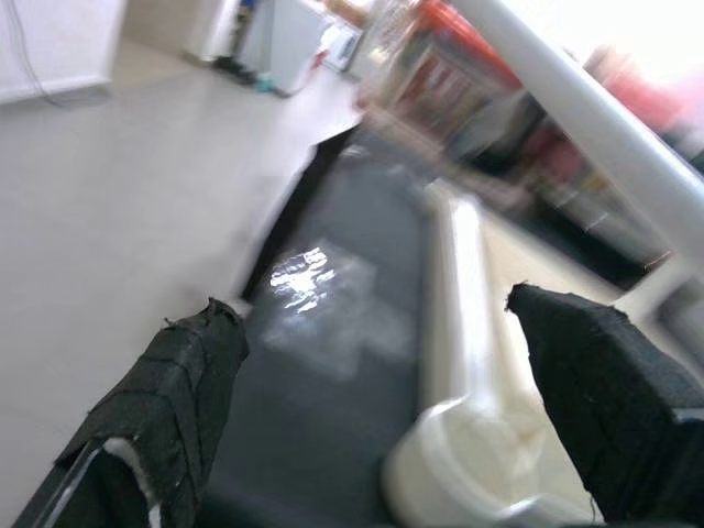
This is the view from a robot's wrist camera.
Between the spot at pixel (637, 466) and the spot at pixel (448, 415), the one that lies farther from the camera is the spot at pixel (448, 415).
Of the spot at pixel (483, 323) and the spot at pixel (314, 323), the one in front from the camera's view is the spot at pixel (314, 323).
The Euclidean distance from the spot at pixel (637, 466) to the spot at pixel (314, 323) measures 22 centimeters.
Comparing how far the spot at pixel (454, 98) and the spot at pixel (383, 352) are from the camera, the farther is the spot at pixel (454, 98).
